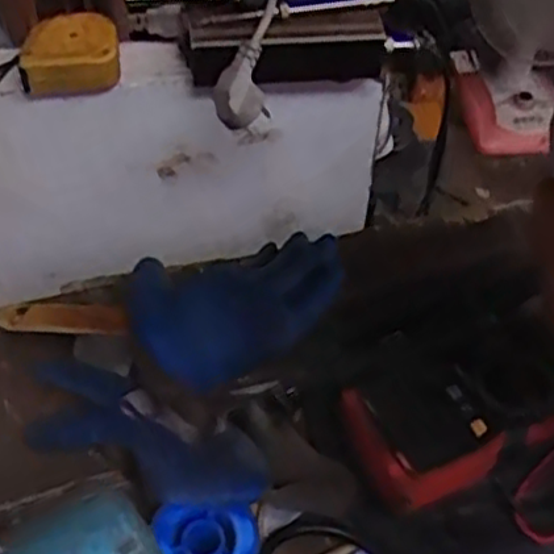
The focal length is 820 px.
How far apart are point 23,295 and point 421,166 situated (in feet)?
2.865

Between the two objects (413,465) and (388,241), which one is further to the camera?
(388,241)

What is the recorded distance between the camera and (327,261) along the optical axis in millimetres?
613

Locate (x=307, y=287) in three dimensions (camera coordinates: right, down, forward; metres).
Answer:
(0.022, 0.008, 0.591)

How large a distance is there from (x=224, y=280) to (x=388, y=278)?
0.129 metres

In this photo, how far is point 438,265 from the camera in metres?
0.644

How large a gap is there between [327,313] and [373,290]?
0.053 metres

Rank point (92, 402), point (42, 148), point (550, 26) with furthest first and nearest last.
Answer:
point (550, 26) > point (42, 148) > point (92, 402)

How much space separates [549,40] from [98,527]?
72.40 inches

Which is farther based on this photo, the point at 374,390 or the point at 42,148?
the point at 42,148

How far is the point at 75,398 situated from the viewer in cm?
57.1

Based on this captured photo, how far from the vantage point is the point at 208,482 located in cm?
49.3

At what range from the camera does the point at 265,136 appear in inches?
26.83

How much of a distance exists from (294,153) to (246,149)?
0.040m

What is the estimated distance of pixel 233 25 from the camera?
23.75 inches

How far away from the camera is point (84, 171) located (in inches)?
27.09

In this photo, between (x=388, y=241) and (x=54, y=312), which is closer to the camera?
(x=54, y=312)

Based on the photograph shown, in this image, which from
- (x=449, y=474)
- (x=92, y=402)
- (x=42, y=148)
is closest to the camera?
(x=449, y=474)

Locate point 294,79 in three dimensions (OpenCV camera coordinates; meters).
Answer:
(0.013, -0.150, 0.635)

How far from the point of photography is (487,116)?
6.129 feet

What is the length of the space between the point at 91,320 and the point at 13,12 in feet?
1.599

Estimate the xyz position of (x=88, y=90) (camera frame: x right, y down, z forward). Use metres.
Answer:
(-0.141, -0.140, 0.625)

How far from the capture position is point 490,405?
530 millimetres
